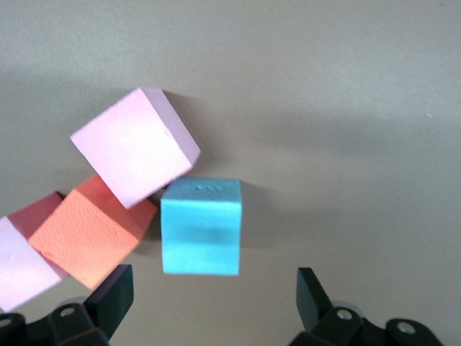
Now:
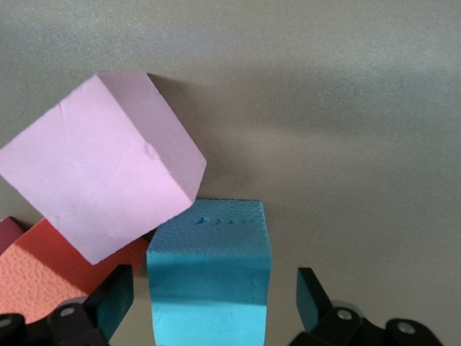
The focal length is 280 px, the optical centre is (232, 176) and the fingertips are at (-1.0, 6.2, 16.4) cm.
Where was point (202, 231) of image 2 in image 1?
[196, 192]
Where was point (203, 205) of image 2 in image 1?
[197, 180]
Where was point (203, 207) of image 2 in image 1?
[197, 181]
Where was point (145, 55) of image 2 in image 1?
[161, 78]
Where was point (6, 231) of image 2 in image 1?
[52, 201]
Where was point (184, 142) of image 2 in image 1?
[185, 134]
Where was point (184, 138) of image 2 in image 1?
[185, 132]
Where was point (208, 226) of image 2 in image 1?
[200, 190]
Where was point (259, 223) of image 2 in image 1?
[235, 189]
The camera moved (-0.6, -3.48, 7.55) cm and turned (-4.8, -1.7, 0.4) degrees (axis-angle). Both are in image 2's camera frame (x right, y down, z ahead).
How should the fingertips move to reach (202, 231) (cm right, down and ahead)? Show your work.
Same point in image 1: (196, 192)
Lens distortion: small
Without the rotation = (196, 192) rotated by (4.8, 1.7, -0.4) degrees = (204, 169)
Shift in y = 169 - 231 = -62 px
Pixels from centre = 169 - 176 = -7 px
Depth = (focal length · move down - pixels from centre · move ahead) / shift = (280 · (-3.48) - (-7) · 7.55) / (-62) = (-974.4 - (-52.85)) / (-62) = -921.55 / (-62) = 14.9 cm
Right of the camera = (x - centre x) · depth / focal length = (202 - 232) · 14.9 / 280 = -1.6 cm
Down from the camera = (y - centre y) · depth / focal length = (231 - 176) · 14.9 / 280 = 2.9 cm
Offset = (right, down, depth) - fingertips = (-1.6, 2.9, 14.9) - (-1.0, 6.2, 16.4) = (-0.6, -3.3, -1.5) cm
Is that point where the fingertips would close? no
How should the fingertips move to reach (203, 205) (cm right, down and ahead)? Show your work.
Same point in image 1: (197, 180)
Lens distortion: small
Without the rotation = (197, 180) rotated by (4.8, 1.7, -0.4) degrees = (205, 157)
Shift in y = 157 - 205 = -48 px
Pixels from centre = 157 - 176 = -19 px
Depth = (focal length · move down - pixels from centre · move ahead) / shift = (280 · (-3.48) - (-19) · 7.55) / (-48) = (-974.4 - (-143.45)) / (-48) = -830.95 / (-48) = 17.3 cm
Right of the camera = (x - centre x) · depth / focal length = (203 - 232) · 17.3 / 280 = -1.8 cm
Down from the camera = (y - centre y) · depth / focal length = (205 - 176) · 17.3 / 280 = 1.8 cm
Offset = (right, down, depth) - fingertips = (-1.8, 1.8, 17.3) - (-1.0, 6.2, 16.4) = (-0.8, -4.4, 0.9) cm
Is that point where the fingertips would close? no
